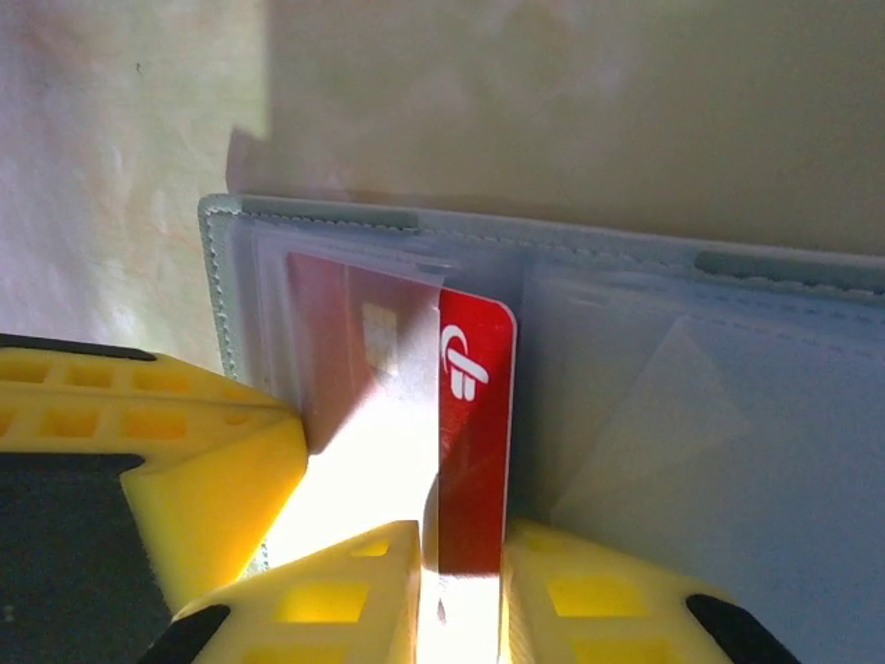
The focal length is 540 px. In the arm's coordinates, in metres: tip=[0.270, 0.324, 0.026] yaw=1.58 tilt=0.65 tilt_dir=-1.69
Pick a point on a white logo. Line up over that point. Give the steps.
White logo: at (465, 372)
Spot straight below the gripper: (456, 543)
Offset right in the image ≈ 0.003 m
Offset up in the image ≈ 0.034 m
Image right, in the arm's axes = (cos(yaw), sin(yaw)) = (cos(1.58), sin(1.58)) = (-0.009, 1.000)
Image up, in the arm's axes = (-sin(yaw), cos(yaw)) = (-1.000, -0.009)
Move = offset right × image right + offset up × image up = 0.003 × (-0.009, 1.000) + 0.034 × (-1.000, -0.009) = (-0.034, 0.003) m
Target = tip + move = (0.270, 0.324) + (-0.034, 0.003) = (0.236, 0.327) m
Distance to move = √((-0.034)² + 0.003²) = 0.034 m
Lined up to begin with (within 0.02 m)? 0.034 ≥ 0.02, so no
